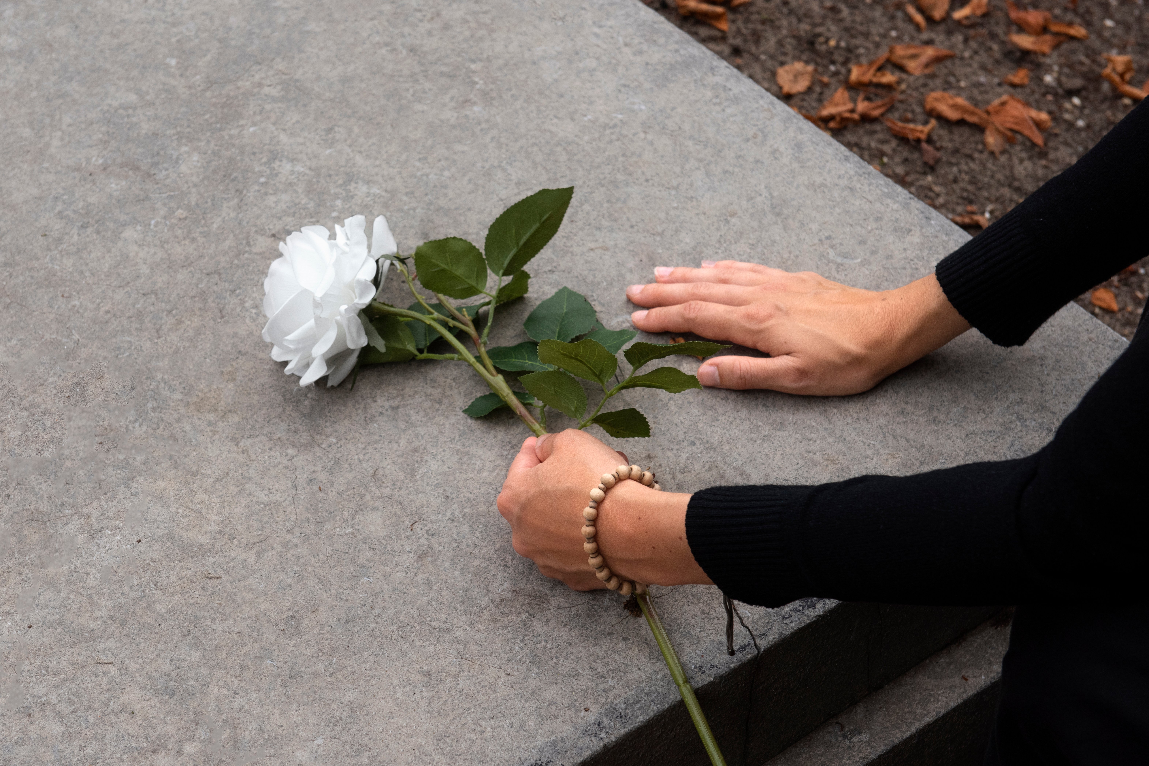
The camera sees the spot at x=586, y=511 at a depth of 26.3 inches.
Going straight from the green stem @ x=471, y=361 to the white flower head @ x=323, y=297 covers 3.9 inches.
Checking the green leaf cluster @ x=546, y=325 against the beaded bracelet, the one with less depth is the beaded bracelet.
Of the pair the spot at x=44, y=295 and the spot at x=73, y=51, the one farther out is the spot at x=73, y=51.
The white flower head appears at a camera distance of 28.1 inches.
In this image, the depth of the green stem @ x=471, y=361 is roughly 30.2 inches.
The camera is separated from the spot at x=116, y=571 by 28.3 inches.
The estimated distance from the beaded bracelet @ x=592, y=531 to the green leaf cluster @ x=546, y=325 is 6.3 inches.
